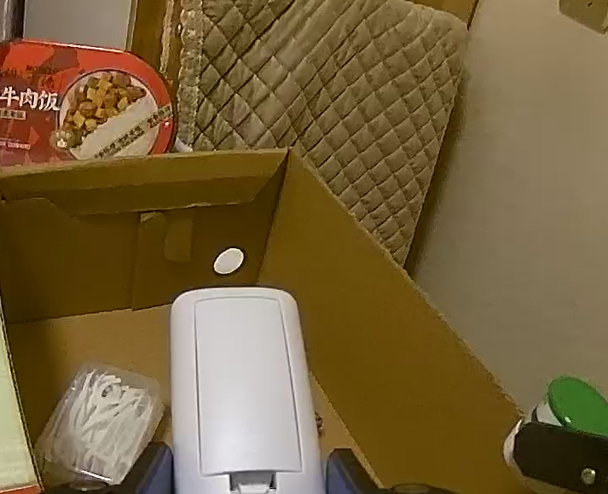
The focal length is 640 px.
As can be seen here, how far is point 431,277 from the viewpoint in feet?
3.454

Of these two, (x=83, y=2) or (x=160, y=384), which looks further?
(x=83, y=2)

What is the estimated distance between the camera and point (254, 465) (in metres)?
0.139

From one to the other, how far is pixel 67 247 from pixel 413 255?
76.0cm

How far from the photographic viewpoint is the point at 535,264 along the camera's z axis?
86.7 centimetres

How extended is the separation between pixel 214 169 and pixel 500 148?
1.946 ft

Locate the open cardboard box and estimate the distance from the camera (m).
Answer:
[441,345], 0.334 m

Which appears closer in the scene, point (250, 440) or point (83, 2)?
point (250, 440)

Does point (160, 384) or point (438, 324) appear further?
point (160, 384)

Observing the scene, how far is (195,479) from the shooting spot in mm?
136

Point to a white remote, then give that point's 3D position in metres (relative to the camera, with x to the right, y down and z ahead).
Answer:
(245, 422), at (-0.014, 0.042, 0.148)

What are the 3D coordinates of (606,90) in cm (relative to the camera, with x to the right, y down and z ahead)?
(38.6, -20.4, 73.2)

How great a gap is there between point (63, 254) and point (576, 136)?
662mm

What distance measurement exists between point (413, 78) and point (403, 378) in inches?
21.36

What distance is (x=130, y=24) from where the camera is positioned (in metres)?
0.662

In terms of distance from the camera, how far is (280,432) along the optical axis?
0.146m

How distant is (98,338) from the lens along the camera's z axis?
433 millimetres

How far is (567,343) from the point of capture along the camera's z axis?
0.829m

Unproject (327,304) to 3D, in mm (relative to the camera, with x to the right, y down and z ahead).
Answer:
(16, 38, 432)
